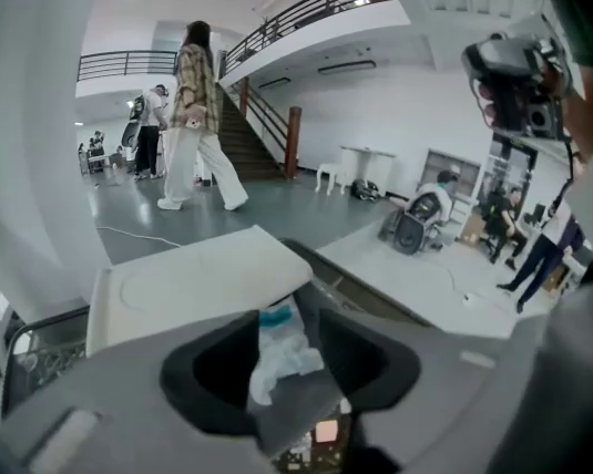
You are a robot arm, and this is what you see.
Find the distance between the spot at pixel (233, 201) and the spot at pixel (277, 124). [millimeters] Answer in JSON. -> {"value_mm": 2647}
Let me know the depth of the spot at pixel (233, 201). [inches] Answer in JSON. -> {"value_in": 51}
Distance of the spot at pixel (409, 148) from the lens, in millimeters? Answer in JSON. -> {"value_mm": 2575}
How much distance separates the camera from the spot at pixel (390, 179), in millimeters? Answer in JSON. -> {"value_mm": 3034}
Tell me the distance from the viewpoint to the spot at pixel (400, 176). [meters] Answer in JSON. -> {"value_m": 2.87}
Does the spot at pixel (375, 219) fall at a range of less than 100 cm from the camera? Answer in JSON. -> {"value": false}
